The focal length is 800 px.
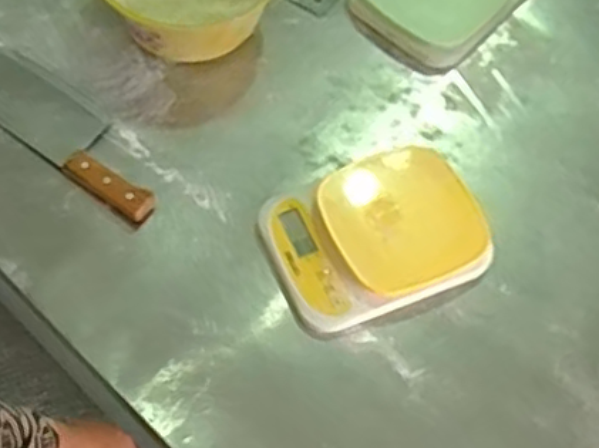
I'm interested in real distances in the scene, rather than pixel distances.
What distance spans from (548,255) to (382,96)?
9.30 inches

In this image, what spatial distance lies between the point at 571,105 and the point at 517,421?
0.35 meters

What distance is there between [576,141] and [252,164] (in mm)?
332

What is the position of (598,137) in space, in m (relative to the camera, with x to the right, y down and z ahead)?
(0.301, -0.086, 0.875)

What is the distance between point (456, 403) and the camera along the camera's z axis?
73.5 cm

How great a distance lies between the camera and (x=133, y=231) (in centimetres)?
78.5

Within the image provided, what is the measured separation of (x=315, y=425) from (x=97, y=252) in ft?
0.89

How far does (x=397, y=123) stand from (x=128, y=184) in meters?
0.29

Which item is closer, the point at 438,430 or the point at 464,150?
the point at 438,430

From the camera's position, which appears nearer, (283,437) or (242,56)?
(283,437)

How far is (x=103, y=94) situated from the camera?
0.85 m

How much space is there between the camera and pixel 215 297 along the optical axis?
754mm

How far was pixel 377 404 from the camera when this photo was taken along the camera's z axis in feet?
2.39

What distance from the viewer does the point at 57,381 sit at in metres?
1.45

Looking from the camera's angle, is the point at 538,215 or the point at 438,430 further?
the point at 538,215

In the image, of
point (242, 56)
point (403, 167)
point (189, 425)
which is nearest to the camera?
point (189, 425)

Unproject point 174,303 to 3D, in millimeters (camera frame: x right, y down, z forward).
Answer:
(-121, 77, 753)

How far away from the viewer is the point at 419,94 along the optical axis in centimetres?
88.5

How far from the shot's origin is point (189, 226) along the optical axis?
78.3cm

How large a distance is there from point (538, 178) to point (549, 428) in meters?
0.26

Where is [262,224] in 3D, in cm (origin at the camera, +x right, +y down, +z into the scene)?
(-3.8, 0.1, 78.4)

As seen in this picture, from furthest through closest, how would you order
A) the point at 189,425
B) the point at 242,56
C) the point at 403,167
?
1. the point at 242,56
2. the point at 403,167
3. the point at 189,425

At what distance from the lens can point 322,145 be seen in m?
0.85
